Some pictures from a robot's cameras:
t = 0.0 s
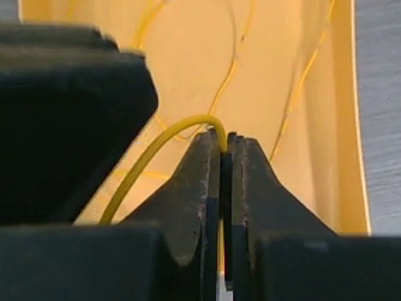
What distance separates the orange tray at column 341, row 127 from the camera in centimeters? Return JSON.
{"value_cm": 33.4}
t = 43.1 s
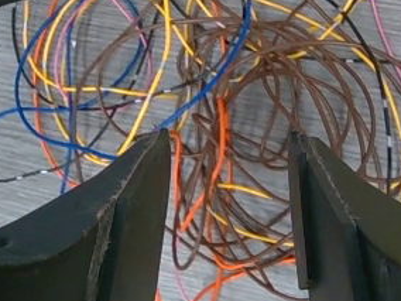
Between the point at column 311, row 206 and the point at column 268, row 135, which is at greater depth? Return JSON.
{"value": "point at column 268, row 135"}
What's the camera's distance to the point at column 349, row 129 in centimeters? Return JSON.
{"value_cm": 24.1}
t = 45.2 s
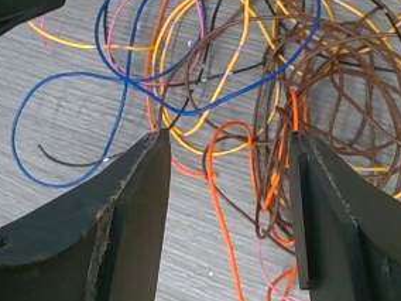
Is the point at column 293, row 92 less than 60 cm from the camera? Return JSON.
{"value": true}
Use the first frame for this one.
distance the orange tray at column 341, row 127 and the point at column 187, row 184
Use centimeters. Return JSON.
{"value_cm": 24.5}
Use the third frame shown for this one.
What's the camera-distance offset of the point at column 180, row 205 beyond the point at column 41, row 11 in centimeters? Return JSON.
{"value_cm": 7.8}
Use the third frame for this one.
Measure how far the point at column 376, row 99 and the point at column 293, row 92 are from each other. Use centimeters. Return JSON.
{"value_cm": 4.1}
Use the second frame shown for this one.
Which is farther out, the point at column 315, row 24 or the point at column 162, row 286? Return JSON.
{"value": "point at column 162, row 286"}
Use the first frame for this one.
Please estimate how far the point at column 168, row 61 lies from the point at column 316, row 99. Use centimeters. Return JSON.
{"value_cm": 9.7}
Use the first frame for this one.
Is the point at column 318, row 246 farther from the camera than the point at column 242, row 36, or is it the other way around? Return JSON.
{"value": "point at column 242, row 36"}
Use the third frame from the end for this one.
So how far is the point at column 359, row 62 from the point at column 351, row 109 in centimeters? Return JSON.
{"value_cm": 6.4}
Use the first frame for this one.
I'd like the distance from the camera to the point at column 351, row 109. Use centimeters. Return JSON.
{"value_cm": 29.8}
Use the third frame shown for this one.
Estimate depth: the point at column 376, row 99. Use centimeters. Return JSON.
{"value_cm": 26.5}
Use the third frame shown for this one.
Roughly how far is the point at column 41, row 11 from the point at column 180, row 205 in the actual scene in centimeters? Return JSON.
{"value_cm": 13.0}
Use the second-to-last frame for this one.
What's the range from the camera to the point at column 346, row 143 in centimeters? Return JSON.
{"value_cm": 24.2}
